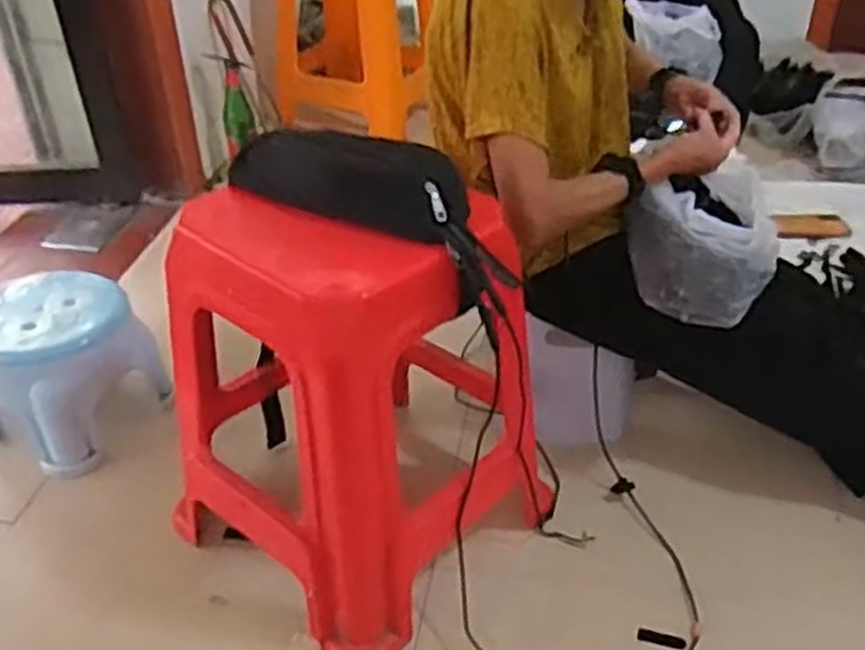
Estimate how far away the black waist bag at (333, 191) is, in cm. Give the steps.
Opposite edges: (234, 156), (469, 214)
Actual size ~ 26.8 cm
Apparent size = sqrt((469 - 234)**2 + (214 - 156)**2) = 242 px
Focal length ~ 860 px
Depth = focal length * actual size / apparent size = 860 * 26.8 / 242 = 95.2 cm
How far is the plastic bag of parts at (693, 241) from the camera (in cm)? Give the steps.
Opposite edges: (729, 156), (729, 329)
Actual size ~ 23.7 cm
Apparent size = 329 - 156 = 173 px
Depth = focal length * actual size / apparent size = 860 * 23.7 / 173 = 117.8 cm
